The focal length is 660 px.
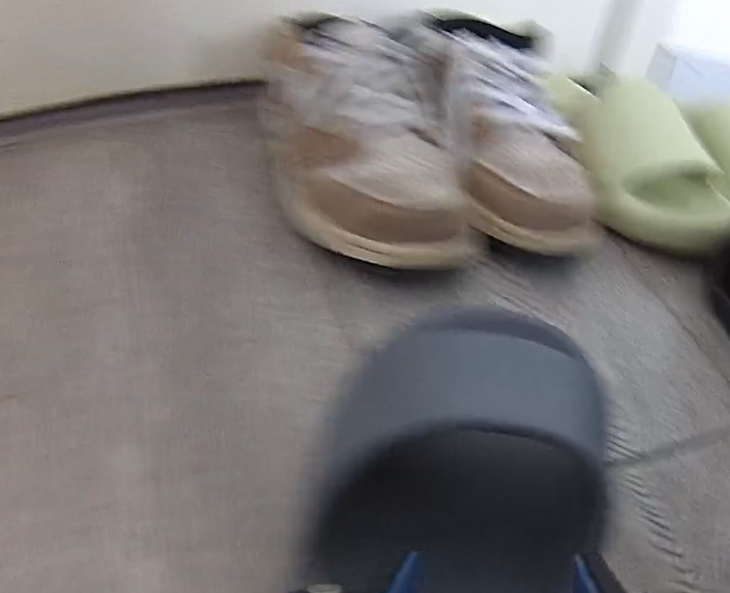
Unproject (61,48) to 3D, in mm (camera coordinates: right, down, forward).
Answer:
(-245, -199, 459)

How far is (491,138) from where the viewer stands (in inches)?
15.74

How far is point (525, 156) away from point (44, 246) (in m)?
0.295

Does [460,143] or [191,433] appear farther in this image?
[460,143]

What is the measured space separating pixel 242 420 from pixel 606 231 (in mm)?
278

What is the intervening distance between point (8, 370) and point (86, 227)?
0.119 m

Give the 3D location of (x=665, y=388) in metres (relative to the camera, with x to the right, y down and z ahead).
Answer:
(0.156, 0.046, 0.318)

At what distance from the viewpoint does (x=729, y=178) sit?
455mm

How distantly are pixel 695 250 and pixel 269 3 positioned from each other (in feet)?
1.210

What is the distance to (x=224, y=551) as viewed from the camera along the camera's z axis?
0.764 ft

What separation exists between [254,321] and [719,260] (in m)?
0.286

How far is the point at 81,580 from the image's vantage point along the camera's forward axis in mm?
217

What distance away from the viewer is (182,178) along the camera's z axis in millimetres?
433

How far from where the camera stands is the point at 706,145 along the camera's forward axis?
485 millimetres

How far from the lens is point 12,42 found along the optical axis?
440 millimetres

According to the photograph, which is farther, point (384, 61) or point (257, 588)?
point (384, 61)

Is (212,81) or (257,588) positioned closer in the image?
(257,588)

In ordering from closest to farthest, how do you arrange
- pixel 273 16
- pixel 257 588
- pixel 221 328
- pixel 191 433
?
pixel 257 588 < pixel 191 433 < pixel 221 328 < pixel 273 16

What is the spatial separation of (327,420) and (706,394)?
20.0cm

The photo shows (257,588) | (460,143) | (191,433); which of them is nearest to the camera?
(257,588)

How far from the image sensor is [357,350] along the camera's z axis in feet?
1.056

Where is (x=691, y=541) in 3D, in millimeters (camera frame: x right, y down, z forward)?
(138, 104, 245)

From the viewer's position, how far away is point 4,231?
38.0 centimetres
